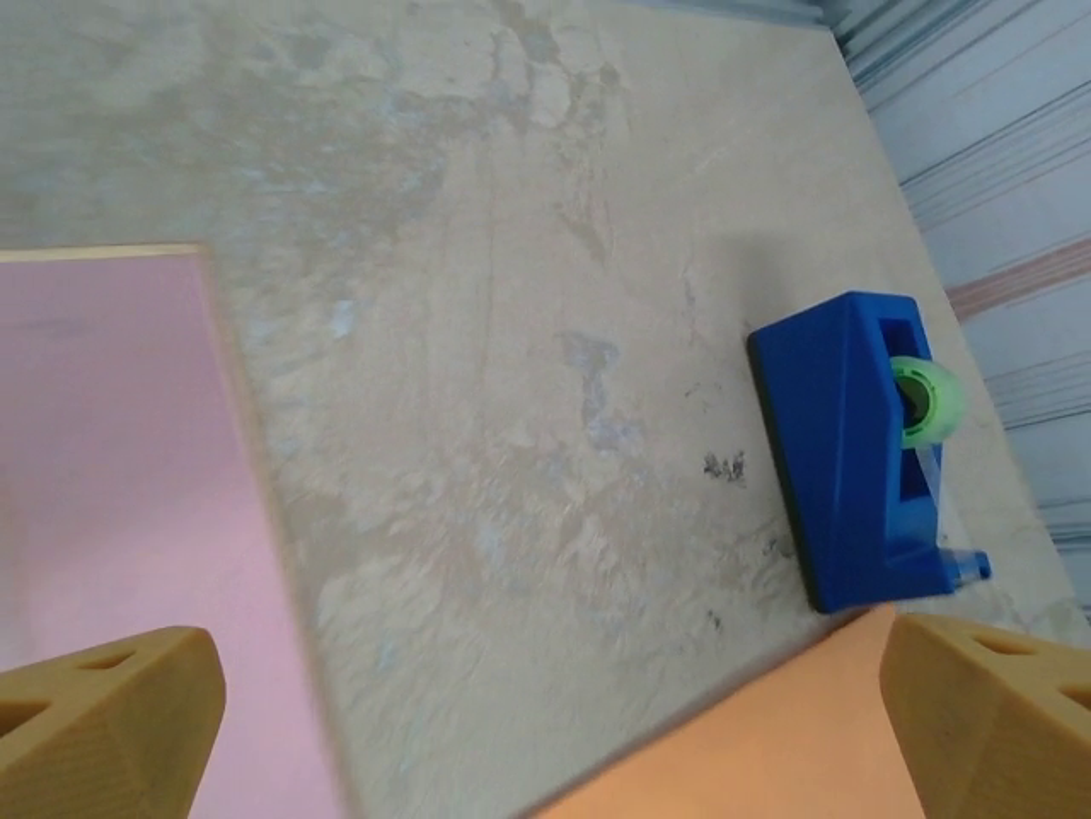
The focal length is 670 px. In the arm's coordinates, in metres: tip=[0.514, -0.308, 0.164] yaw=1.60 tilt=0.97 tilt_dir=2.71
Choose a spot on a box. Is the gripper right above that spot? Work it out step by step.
Box: pixel (120, 512)
Where the gripper would land: (295, 654)
Offset right in the picture ≈ -0.055 m
Offset up in the picture ≈ 0.037 m
Picture right, in the arm's axes = (cos(yaw), sin(yaw)) = (cos(1.60), sin(1.60)) = (-0.029, 1.000)
Picture up, in the arm's axes = (-sin(yaw), cos(yaw)) = (-1.000, -0.029)
Move = offset right * picture right + offset up * picture up = -0.055 * (-0.029, 1.000) + 0.037 * (-1.000, -0.029) = (-0.035, -0.056) m
New position = tip + move = (0.514, -0.308) + (-0.035, -0.056) = (0.479, -0.364) m
Length of the move = sqrt((-0.035)^2 + (-0.056)^2) = 0.066 m
Lined up (within 0.02 m)? 0.066 >= 0.02, so no
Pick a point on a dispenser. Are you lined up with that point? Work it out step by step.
Dispenser: pixel (853, 453)
Where the gripper would land: (295, 654)
Offset right in the picture ≈ 0.236 m
Offset up in the picture ≈ 0.093 m
Picture right, in the arm's axes = (cos(yaw), sin(yaw)) = (cos(1.60), sin(1.60)) = (-0.029, 1.000)
Picture up, in the arm's axes = (-sin(yaw), cos(yaw)) = (-1.000, -0.029)
Move = offset right * picture right + offset up * picture up = 0.236 * (-0.029, 1.000) + 0.093 * (-1.000, -0.029) = (-0.100, 0.233) m
New position = tip + move = (0.514, -0.308) + (-0.100, 0.233) = (0.414, -0.075) m
Length of the move = sqrt((-0.100)^2 + 0.233^2) = 0.254 m
Lined up (within 0.02 m)? 0.254 >= 0.02, so no
